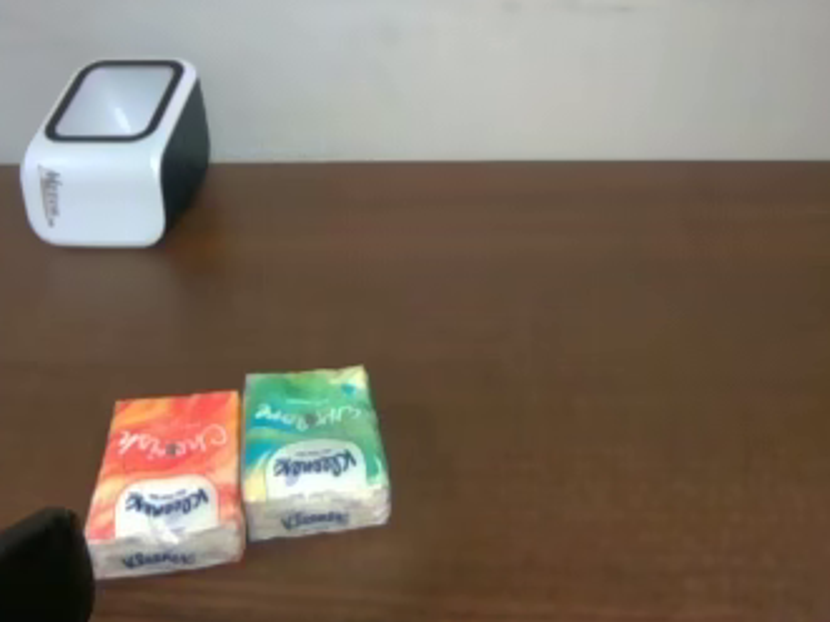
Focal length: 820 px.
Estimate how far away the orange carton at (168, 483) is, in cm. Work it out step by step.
Actual size ≈ 5.1 cm
Endpoints: (95, 489), (238, 479)
Size in pixels = √((238 - 95)² + (489 - 479)²) = 143 px
Distance from the camera = focal length × actual size / size in pixels = 820 × 5.1 / 143 = 29.2 cm
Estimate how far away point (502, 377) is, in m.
0.399
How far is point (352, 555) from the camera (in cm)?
30.6
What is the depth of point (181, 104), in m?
0.532
